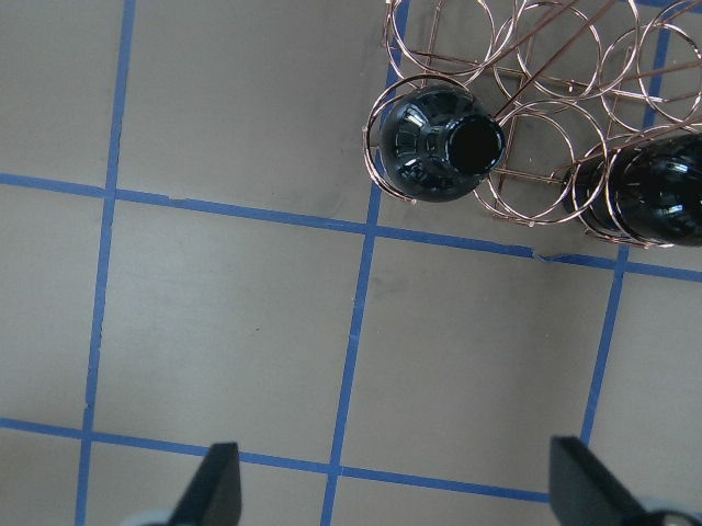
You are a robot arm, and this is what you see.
Question: distance from fingertips to the bottle at [442, 143], in m? Number only.
Answer: 0.13

